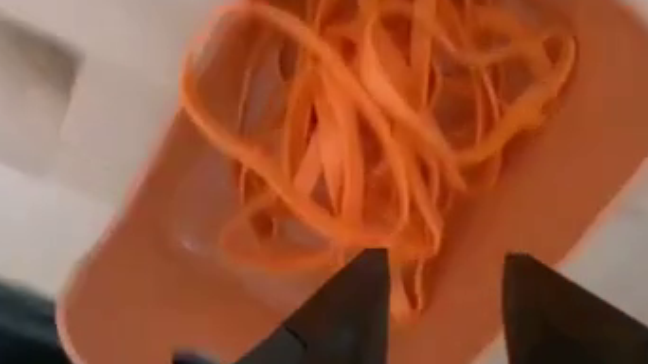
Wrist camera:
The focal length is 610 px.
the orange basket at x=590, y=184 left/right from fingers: right by 3.9 cm
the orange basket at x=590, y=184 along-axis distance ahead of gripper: 4.8 cm
